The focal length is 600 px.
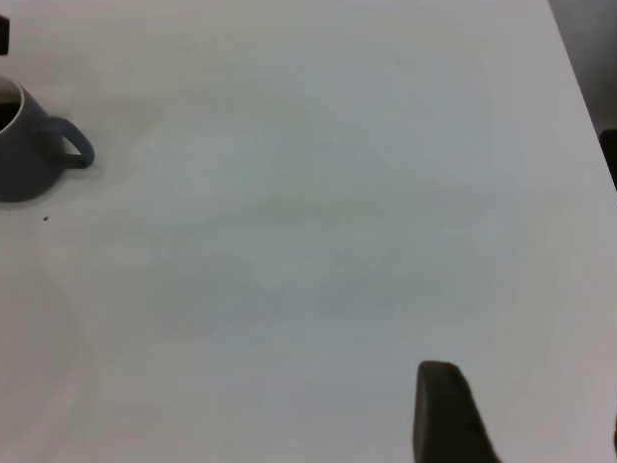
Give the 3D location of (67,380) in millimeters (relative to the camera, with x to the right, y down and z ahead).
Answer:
(-187, 115, 468)

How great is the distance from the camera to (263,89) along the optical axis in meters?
0.62

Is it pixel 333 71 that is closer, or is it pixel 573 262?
pixel 573 262

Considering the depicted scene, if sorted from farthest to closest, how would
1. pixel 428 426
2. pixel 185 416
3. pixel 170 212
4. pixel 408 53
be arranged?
pixel 408 53 → pixel 170 212 → pixel 185 416 → pixel 428 426

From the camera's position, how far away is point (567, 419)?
0.46 meters

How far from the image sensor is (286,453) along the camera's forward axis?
441 millimetres

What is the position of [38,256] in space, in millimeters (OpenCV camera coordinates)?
(-232, 22, 520)

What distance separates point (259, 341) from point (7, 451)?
19.9 centimetres

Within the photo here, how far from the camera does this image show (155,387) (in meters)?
0.47

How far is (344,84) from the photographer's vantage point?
2.048ft

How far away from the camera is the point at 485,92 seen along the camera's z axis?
2.038 ft

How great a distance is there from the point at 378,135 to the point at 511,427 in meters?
0.29

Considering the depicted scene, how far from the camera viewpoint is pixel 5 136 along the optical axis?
1.558 feet

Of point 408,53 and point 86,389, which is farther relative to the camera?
point 408,53

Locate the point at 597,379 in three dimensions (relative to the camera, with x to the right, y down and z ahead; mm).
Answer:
(224, 115, 475)

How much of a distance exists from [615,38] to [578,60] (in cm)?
6.5

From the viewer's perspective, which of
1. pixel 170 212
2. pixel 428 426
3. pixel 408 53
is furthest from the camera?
pixel 408 53

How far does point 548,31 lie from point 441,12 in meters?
0.12

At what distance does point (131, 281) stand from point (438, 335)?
258 mm

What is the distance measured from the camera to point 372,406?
0.46 m

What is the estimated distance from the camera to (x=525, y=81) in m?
0.63

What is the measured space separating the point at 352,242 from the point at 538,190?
0.596 feet

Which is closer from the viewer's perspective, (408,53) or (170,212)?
(170,212)
